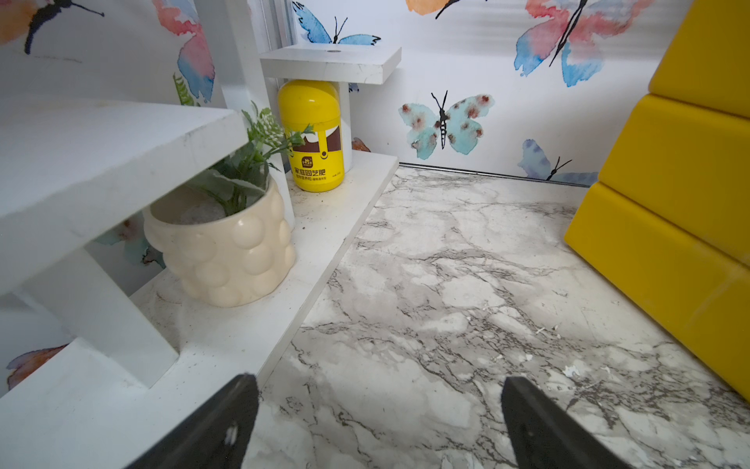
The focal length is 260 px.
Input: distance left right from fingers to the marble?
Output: From here, 7.7 cm to the right.
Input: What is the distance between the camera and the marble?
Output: 25.1 cm, roughly.
